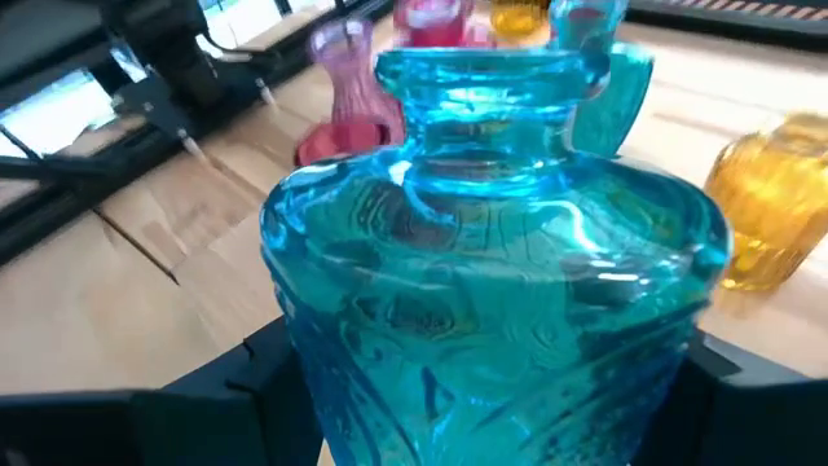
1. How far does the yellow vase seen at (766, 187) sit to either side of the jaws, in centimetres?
right: 15.8
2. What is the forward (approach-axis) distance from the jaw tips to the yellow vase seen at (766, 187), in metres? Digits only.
0.103
